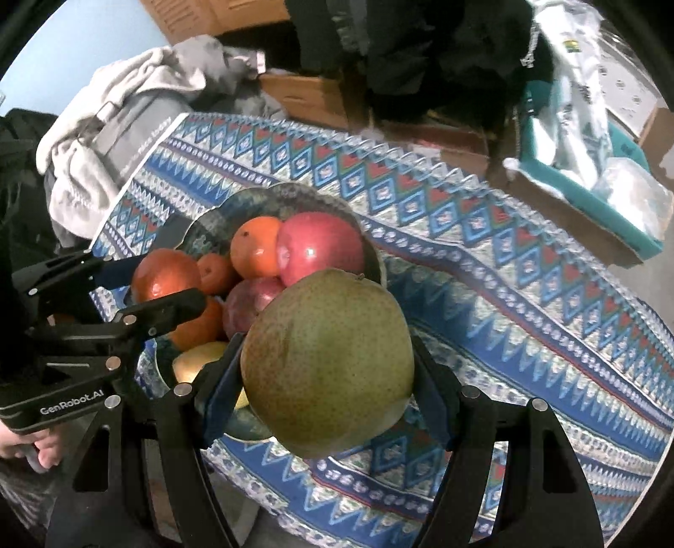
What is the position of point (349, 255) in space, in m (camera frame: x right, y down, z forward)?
(0.017, -0.013, 0.191)

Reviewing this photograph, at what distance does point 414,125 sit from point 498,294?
546mm

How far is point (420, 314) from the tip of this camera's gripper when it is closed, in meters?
0.101

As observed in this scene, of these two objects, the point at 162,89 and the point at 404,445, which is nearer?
the point at 404,445

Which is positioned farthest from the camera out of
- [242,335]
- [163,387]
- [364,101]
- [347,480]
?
[364,101]

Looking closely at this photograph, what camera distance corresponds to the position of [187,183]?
1.160 feet

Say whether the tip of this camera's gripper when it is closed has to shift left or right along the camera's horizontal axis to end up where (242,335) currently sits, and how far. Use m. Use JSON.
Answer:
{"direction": "left", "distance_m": 0.038}

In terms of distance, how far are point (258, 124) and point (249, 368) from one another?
352mm

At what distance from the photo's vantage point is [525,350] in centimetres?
17.9

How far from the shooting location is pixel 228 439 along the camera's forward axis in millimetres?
206

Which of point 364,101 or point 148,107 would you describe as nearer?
point 148,107

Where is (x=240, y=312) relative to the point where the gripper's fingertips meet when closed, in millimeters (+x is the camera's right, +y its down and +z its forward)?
(-69, -4, 69)

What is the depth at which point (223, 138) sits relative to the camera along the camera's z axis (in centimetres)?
34.8

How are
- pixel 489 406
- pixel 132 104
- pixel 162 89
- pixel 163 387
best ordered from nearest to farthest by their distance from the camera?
1. pixel 489 406
2. pixel 163 387
3. pixel 132 104
4. pixel 162 89

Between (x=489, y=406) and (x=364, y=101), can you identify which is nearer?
(x=489, y=406)

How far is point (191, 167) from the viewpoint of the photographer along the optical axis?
1.176 ft

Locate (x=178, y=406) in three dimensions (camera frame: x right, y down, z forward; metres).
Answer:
(-0.045, 0.041, 0.063)

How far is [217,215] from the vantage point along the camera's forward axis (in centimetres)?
27.0

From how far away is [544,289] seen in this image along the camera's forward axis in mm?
184

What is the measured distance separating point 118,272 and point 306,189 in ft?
0.589

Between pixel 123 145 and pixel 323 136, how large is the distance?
421 mm

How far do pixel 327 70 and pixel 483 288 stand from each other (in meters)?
0.513

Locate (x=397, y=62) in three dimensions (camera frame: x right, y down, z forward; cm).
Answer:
(11.7, -34.3, 31.1)

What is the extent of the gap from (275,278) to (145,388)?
0.745ft

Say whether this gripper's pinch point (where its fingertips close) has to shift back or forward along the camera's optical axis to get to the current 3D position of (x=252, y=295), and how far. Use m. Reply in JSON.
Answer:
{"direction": "forward", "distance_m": 0.072}

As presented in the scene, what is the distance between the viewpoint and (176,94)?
38.6cm

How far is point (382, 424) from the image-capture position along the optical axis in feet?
0.264
